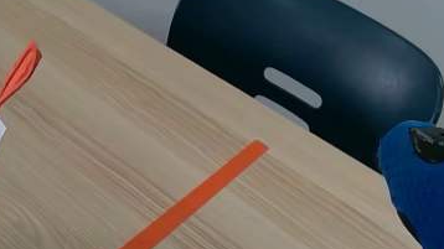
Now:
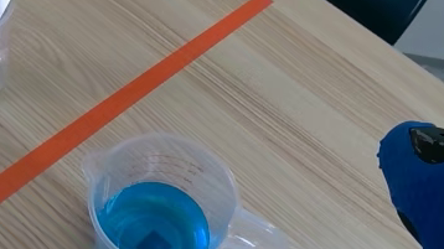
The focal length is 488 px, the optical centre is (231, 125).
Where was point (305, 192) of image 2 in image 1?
out of view
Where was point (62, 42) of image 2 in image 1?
[42, 214]
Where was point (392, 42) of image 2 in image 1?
hidden
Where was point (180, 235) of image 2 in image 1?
out of view
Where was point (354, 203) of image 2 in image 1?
out of view
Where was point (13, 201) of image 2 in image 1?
out of view
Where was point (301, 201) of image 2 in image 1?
out of view
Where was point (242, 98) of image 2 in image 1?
out of view
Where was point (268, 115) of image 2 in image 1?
out of view
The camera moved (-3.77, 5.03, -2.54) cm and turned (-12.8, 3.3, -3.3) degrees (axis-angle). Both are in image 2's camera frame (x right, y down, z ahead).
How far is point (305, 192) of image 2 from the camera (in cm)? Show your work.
Same point in image 1: out of view, so can't triangulate
Depth ≈ 43.3 cm
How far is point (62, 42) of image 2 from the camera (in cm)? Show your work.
Same point in image 1: (42, 214)
Lens distortion: small
Corrected for the turn = (42, 214) rotated by (12.8, -3.3, 3.3) degrees = (10, 93)
Parallax in x = 10 − 62 = -52 px
Pixels from centre = 10 − 231 = -221 px
Depth = (focal length × move right − pixels from centre × move ahead) / parallax = (488 × (-3.77) − (-221) × (-2.54)) / (-52) = (-1839.76 − 561.34) / (-52) = -2401.1 / (-52) = 46.2 cm
